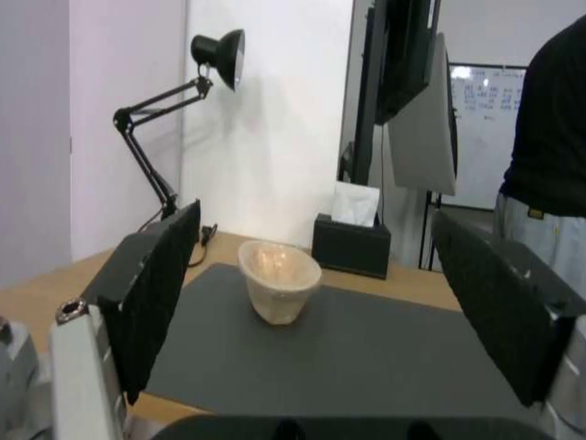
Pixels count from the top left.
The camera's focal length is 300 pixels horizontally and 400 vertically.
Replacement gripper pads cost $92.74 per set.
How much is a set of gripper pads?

$92.74 per set

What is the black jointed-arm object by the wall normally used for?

Lighting a work area

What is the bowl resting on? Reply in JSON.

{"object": "bowl", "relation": "on", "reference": "dark grey mat"}

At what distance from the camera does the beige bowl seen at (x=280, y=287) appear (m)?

0.446 m

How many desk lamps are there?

There is one desk lamp.

